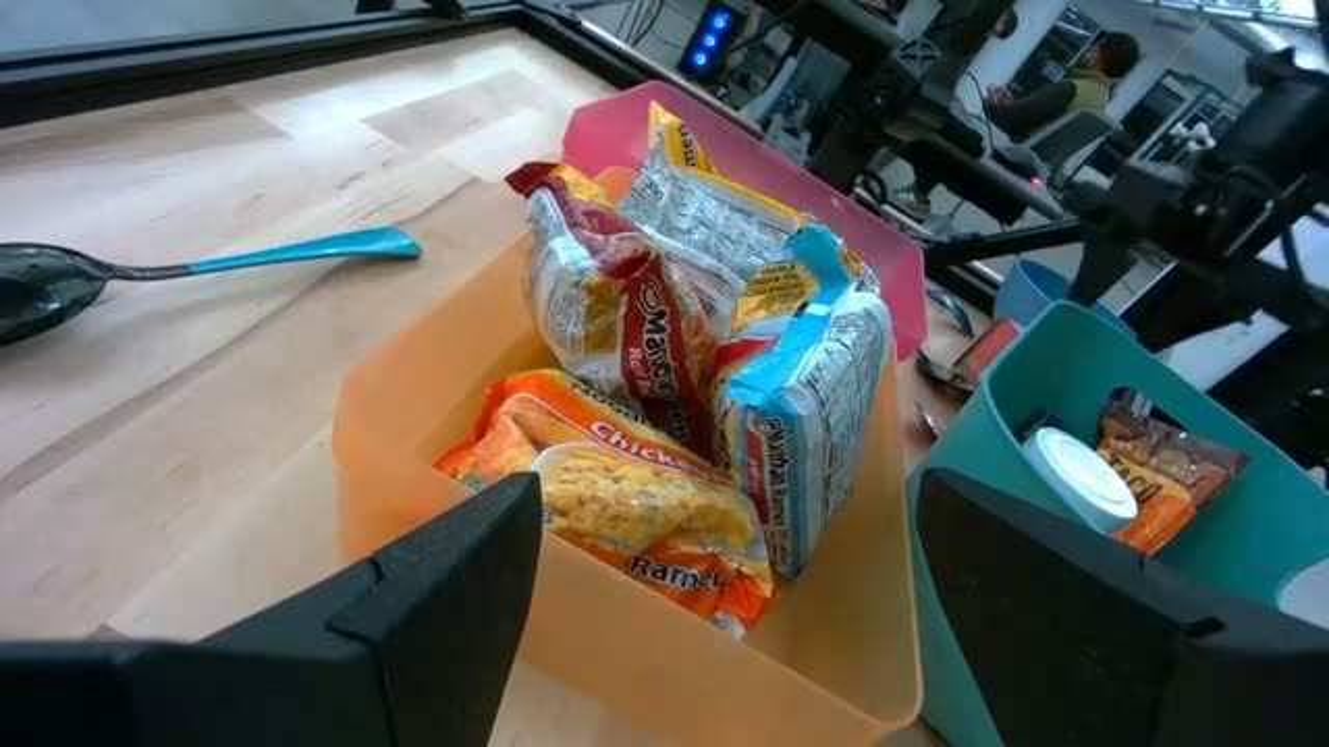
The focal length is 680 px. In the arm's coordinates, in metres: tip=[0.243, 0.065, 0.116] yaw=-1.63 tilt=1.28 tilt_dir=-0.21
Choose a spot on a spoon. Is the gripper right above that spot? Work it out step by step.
Spoon: pixel (52, 279)
Going straight down, the gripper lands: below the image
Offset right in the image ≈ -0.182 m
Offset up in the image ≈ 0.120 m
Image right, in the arm's axes = (cos(yaw), sin(yaw)) = (cos(-1.63), sin(-1.63)) = (-0.059, -0.998)
Image up, in the arm's axes = (-sin(yaw), cos(yaw)) = (0.998, -0.059)
Move = offset right * image right + offset up * image up = -0.182 * (-0.059, -0.998) + 0.120 * (0.998, -0.059) = (0.130, 0.175) m
Goal = tip + move = (0.243, 0.065) + (0.130, 0.175) = (0.373, 0.240) m
Length of the move = sqrt(0.130^2 + 0.175^2) = 0.218 m
Lined up (within 0.02 m)? 0.218 >= 0.02, so no
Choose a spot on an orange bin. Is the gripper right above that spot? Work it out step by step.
Orange bin: pixel (468, 343)
Going straight down, the gripper lands: below the image
Offset right in the image ≈ -0.050 m
Offset up in the image ≈ 0.124 m
Image right, in the arm's axes = (cos(yaw), sin(yaw)) = (cos(-1.63), sin(-1.63)) = (-0.059, -0.998)
Image up, in the arm's axes = (-sin(yaw), cos(yaw)) = (0.998, -0.059)
Move = offset right * image right + offset up * image up = -0.050 * (-0.059, -0.998) + 0.124 * (0.998, -0.059) = (0.127, 0.043) m
Goal = tip + move = (0.243, 0.065) + (0.127, 0.043) = (0.370, 0.108) m
Length of the move = sqrt(0.127^2 + 0.043^2) = 0.134 m
Lined up (within 0.02 m)? 0.134 >= 0.02, so no
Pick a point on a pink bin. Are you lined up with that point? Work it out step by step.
Pink bin: pixel (607, 127)
Going straight down, the gripper lands: below the image
Offset right in the image ≈ -0.019 m
Offset up in the image ≈ 0.401 m
Image right, in the arm's axes = (cos(yaw), sin(yaw)) = (cos(-1.63), sin(-1.63)) = (-0.059, -0.998)
Image up, in the arm's axes = (-sin(yaw), cos(yaw)) = (0.998, -0.059)
Move = offset right * image right + offset up * image up = -0.019 * (-0.059, -0.998) + 0.401 * (0.998, -0.059) = (0.401, -0.005) m
Goal = tip + move = (0.243, 0.065) + (0.401, -0.005) = (0.644, 0.060) m
Length of the move = sqrt(0.401^2 + (-0.005)^2) = 0.401 m
Lined up (within 0.02 m)? 0.401 >= 0.02, so no
